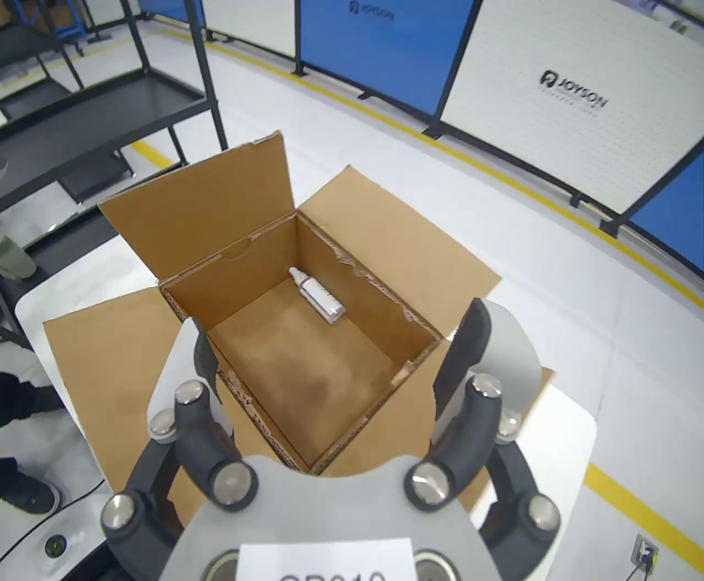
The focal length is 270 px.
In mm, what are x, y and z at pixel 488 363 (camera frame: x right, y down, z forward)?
(44, 24, 81)

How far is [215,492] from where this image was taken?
5.3 cm

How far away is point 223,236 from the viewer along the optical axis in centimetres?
36.9

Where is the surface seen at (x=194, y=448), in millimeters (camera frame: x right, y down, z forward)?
(-38, 41, 66)

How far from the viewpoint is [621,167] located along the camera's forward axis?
5.196 feet

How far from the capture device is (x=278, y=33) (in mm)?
2327

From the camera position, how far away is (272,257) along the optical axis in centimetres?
46.7

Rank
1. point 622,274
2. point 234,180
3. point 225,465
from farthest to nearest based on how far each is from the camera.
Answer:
1. point 622,274
2. point 234,180
3. point 225,465

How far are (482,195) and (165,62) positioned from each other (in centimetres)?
300.0

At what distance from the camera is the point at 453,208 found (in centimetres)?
169.1

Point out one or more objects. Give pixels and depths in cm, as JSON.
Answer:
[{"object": "box", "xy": [231, 275], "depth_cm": 42.2}, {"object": "bottle", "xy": [318, 295], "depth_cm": 48.3}]

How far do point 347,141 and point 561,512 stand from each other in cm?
212.9

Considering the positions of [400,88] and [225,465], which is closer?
[225,465]

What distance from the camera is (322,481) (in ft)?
0.19

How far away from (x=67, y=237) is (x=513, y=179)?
2531mm

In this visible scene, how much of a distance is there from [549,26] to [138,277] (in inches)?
92.71

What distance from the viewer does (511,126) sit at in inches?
72.04

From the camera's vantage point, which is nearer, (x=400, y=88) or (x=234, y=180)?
(x=234, y=180)
